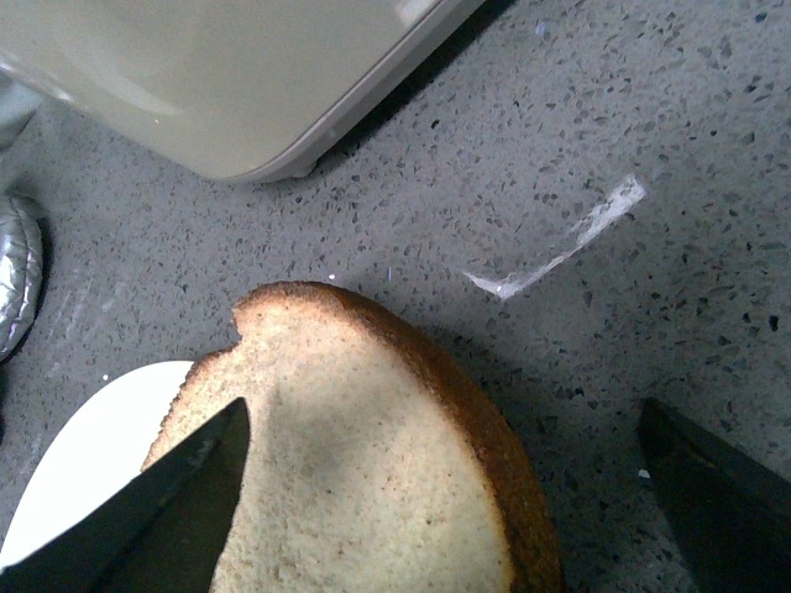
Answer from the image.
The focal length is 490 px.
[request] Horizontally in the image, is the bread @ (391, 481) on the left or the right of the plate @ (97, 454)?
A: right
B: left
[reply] A
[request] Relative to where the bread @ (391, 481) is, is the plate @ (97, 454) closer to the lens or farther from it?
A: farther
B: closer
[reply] A
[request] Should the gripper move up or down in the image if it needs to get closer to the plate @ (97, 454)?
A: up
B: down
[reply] B
